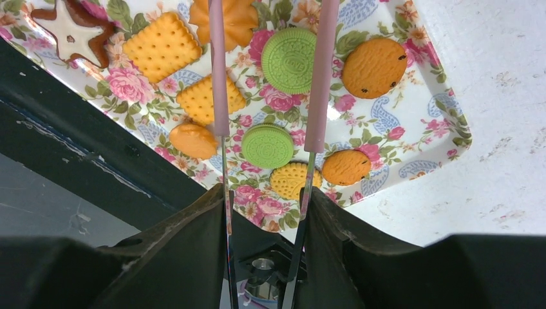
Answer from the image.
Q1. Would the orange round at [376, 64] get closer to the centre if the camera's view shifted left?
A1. no

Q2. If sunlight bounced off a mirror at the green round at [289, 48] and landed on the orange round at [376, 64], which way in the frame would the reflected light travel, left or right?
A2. right

